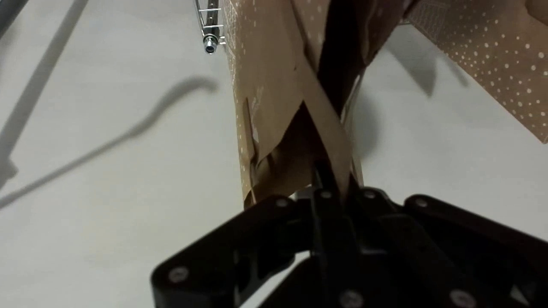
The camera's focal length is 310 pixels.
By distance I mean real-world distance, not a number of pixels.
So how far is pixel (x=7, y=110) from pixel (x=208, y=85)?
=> 36.6 centimetres
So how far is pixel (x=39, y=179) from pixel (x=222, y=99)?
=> 34.7 centimetres
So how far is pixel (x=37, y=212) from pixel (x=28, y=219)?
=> 1.3 centimetres
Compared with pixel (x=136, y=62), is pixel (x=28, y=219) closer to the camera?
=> yes
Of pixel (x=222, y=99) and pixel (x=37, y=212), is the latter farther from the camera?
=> no
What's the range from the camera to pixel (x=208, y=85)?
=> 68.2 centimetres
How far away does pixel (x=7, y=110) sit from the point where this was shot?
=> 57.3 centimetres
